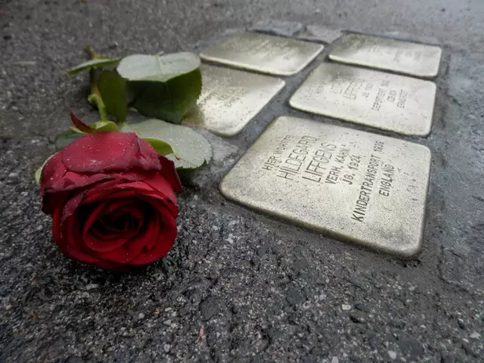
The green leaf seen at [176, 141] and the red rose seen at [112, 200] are 3.6 in apart.
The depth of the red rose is 10.0 in.
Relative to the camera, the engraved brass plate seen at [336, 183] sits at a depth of 13.1 in.
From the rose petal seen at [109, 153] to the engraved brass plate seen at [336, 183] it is 5.0 in.
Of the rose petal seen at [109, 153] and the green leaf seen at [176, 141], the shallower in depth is the rose petal.
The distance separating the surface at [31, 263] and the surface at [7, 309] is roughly 1.0 in.
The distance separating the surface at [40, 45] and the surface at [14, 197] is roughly 7.4 in.
